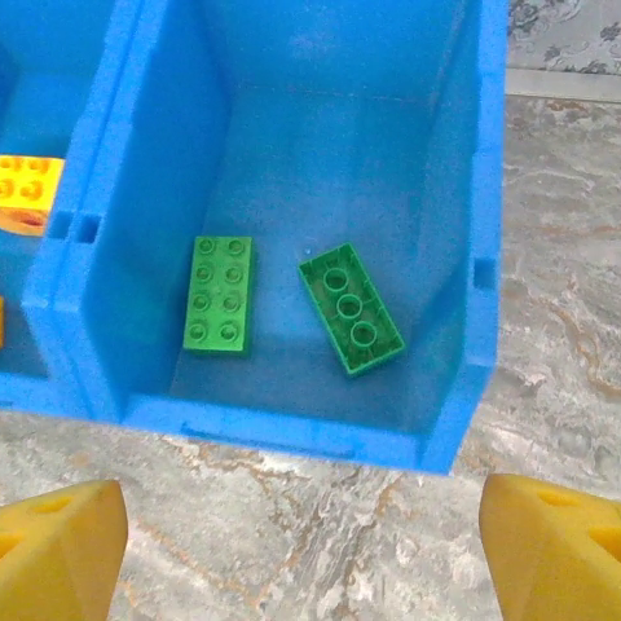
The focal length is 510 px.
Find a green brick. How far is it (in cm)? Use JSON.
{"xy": [366, 339], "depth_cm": 26.1}
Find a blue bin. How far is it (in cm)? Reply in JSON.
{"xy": [305, 126], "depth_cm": 31.7}
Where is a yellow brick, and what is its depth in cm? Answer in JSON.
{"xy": [18, 188], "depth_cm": 26.9}
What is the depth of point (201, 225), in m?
0.296
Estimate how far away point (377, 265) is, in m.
0.289
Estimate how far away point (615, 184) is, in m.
0.300
